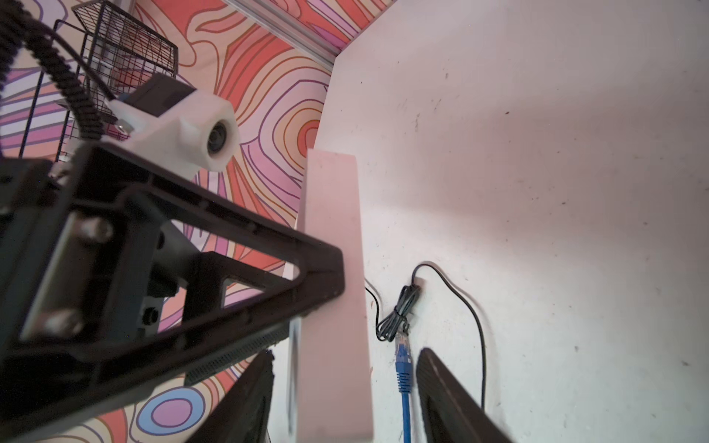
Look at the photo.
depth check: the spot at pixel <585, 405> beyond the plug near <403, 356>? no
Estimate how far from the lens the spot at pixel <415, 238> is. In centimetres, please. around 25.1 centimetres
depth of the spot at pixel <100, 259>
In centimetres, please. around 6.5 centimetres
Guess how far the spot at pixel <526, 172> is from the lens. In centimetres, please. around 17.6 centimetres
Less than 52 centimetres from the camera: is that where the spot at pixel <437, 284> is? yes
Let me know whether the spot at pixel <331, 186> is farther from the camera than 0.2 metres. no
